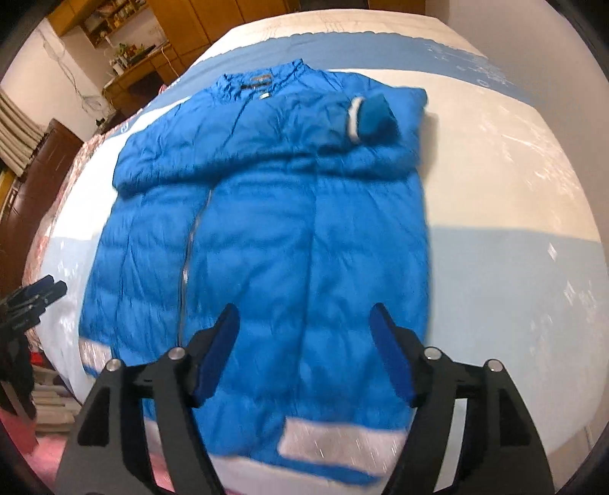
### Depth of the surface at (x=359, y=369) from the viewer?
16cm.

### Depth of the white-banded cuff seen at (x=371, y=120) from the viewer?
22cm.

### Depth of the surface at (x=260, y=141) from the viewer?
25cm.

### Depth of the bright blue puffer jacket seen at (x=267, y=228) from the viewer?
21cm.

